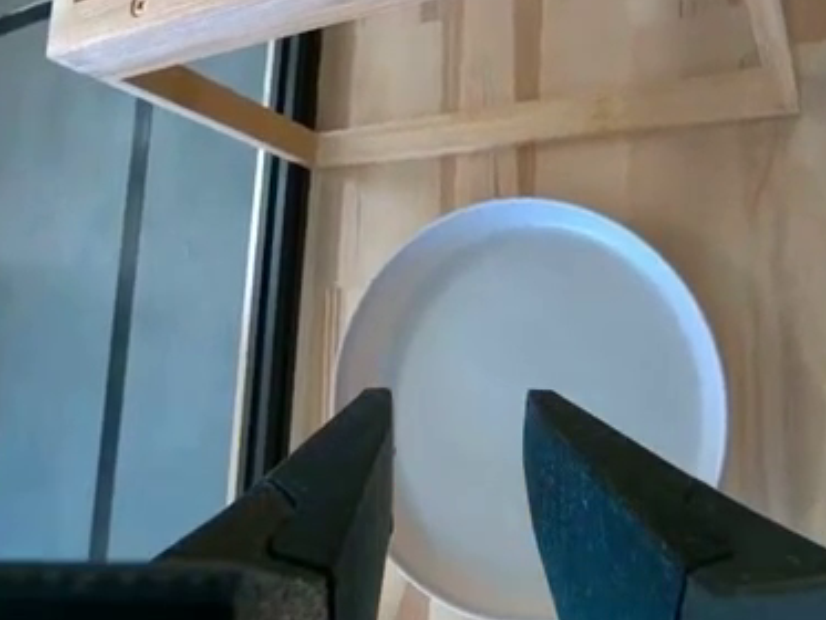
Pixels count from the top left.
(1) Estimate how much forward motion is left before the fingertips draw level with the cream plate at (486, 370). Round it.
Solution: about 0.22m
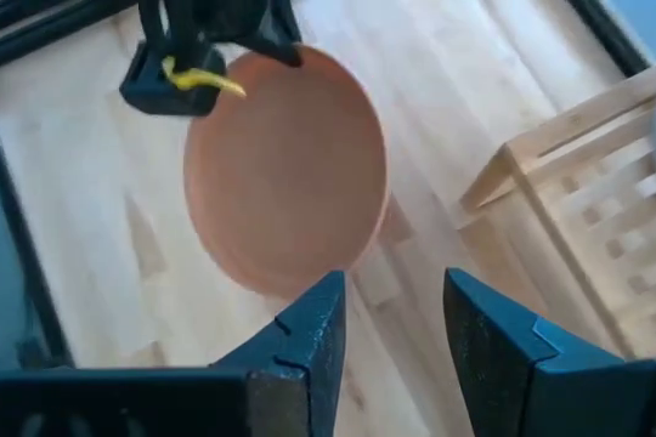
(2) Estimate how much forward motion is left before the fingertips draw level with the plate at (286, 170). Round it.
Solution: about 0.20m
